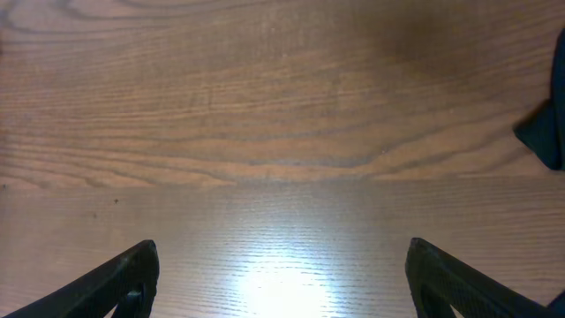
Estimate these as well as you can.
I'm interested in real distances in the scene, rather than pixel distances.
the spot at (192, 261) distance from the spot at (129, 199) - 11.0cm
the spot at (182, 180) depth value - 33.0cm
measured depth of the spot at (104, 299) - 6.8cm
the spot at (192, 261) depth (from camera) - 32.4cm
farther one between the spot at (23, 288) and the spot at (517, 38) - The spot at (23, 288)
